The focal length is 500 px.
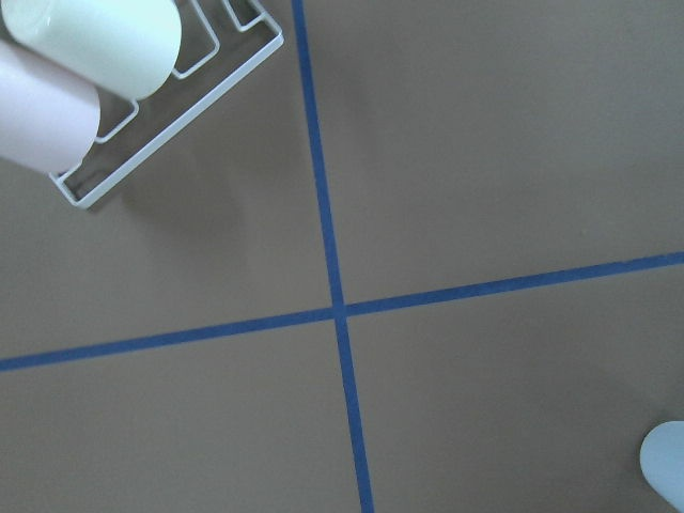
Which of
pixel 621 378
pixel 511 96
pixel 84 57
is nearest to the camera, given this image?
pixel 84 57

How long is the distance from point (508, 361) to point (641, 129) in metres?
0.224

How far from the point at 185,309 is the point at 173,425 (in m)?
0.094

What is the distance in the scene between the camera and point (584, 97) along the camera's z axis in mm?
419

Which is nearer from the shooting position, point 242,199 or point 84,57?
point 84,57

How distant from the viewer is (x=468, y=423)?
1.284 feet

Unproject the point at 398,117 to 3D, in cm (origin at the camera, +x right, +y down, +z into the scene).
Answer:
(4.7, -12.2, 42.5)

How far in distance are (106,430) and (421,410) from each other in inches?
10.07

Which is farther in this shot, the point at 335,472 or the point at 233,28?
the point at 233,28

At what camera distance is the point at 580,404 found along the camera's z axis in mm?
389

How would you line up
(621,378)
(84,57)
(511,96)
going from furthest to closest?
1. (511,96)
2. (621,378)
3. (84,57)

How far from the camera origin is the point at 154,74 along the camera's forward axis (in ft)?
1.107

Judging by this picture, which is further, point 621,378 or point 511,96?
point 511,96

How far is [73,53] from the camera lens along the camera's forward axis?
305 millimetres

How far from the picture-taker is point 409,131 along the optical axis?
42.3 cm

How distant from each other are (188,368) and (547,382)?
0.946 ft

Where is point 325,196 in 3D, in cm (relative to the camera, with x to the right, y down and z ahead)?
(-1.4, -5.3, 41.9)

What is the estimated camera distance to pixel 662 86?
0.418 metres

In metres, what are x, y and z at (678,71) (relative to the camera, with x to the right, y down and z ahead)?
(0.284, -0.160, 0.419)

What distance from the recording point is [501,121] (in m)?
0.420

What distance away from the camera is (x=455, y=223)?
0.411 metres

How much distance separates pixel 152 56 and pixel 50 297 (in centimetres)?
22.4

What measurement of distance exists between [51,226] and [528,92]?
0.423 metres
